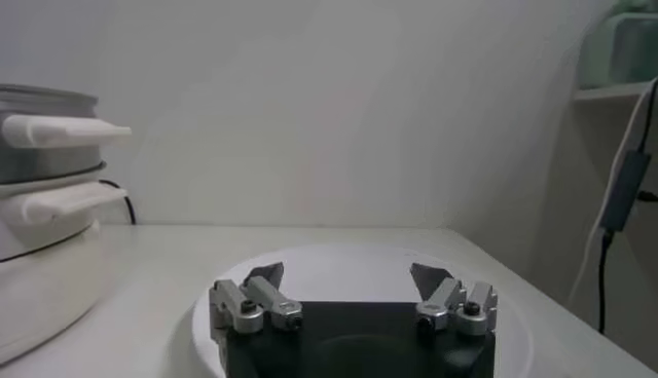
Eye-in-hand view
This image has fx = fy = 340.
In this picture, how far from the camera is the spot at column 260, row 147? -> 64.9 centimeters
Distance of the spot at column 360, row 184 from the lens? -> 68.4 centimeters
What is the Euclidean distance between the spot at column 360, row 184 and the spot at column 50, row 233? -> 49.8 centimeters
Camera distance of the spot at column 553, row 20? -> 64.8 centimeters
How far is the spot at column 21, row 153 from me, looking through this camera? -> 25.7 centimeters
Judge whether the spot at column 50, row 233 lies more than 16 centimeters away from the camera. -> Yes
